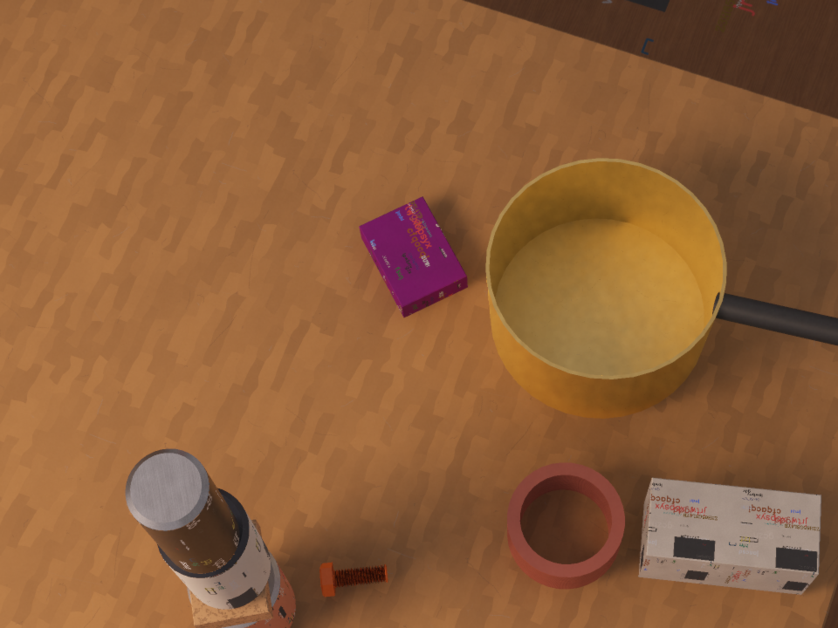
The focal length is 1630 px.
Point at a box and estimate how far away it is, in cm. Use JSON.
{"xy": [413, 256], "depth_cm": 146.4}
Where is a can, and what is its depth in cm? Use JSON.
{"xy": [182, 510], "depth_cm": 101.1}
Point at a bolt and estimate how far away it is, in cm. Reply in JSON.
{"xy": [348, 577], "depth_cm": 137.2}
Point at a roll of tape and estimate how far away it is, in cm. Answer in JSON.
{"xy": [584, 486], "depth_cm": 138.1}
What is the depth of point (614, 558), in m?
1.366
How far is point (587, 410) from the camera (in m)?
1.410
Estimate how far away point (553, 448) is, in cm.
142.2
